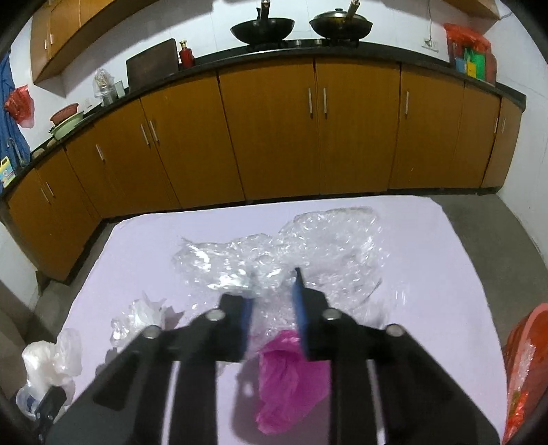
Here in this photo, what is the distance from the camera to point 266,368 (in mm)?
117

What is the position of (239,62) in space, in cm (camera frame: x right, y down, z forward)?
(-13.3, -61.5, 63.7)

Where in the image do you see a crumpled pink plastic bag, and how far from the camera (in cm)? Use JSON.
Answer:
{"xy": [289, 381], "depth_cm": 10.8}

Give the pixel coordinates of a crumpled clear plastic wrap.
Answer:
[289,253]

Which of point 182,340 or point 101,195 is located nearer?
point 182,340

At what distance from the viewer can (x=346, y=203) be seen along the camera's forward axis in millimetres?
298

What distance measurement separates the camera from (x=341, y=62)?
0.617m

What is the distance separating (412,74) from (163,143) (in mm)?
1182

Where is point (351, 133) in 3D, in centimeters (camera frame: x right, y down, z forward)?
(33.8, -38.9, 82.1)

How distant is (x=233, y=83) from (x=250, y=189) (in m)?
0.518

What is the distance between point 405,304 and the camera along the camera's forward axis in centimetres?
17.1

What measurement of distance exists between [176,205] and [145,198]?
0.215 meters

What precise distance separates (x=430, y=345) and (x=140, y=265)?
368 mm

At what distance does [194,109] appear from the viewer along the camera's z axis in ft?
2.505

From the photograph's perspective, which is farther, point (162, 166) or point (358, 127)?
point (162, 166)

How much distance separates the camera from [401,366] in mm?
47

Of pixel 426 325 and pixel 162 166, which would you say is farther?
pixel 162 166

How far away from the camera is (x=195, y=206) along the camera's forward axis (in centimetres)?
112.4

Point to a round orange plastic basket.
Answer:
(526, 360)

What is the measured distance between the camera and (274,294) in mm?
100
